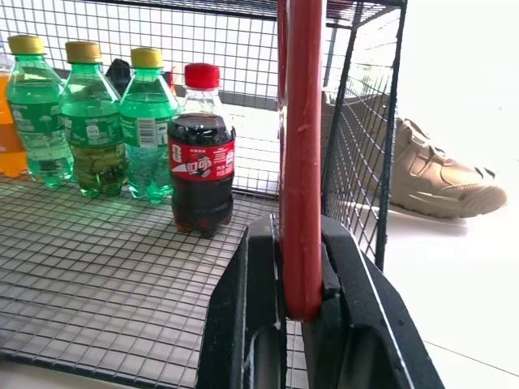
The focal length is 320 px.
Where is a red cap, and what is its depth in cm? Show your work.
Location: (203, 76)
Endpoints: (185, 76), (219, 76)
Size in pixels = 219 - 185 = 34 px
Real size ≈ 2.8 cm
Depth = focal length × real size / size in pixels = 320 × 2.8 / 34 = 26.4 cm
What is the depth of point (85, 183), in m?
0.344
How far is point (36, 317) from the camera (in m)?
0.210
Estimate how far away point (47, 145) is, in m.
0.343
